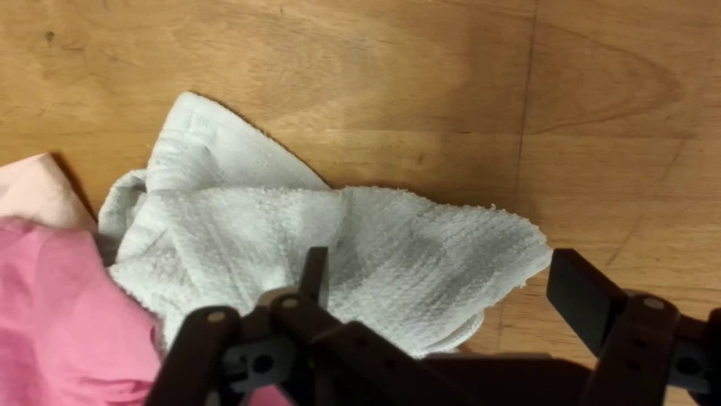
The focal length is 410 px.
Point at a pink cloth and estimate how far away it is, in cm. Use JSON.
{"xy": [79, 357], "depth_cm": 18.6}
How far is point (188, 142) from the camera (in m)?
0.217
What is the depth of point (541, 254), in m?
0.192
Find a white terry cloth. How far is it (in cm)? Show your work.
Location: (216, 217)
Edges: (110, 192), (475, 330)
Span in the image = sqrt((475 - 110)**2 + (330 - 192)**2) = 390 px
Actual span ~ 19.4 cm
Distance = focal length * actual span / span in the image = 410 * 19.4 / 390 = 20.4 cm
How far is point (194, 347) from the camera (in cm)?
9.6
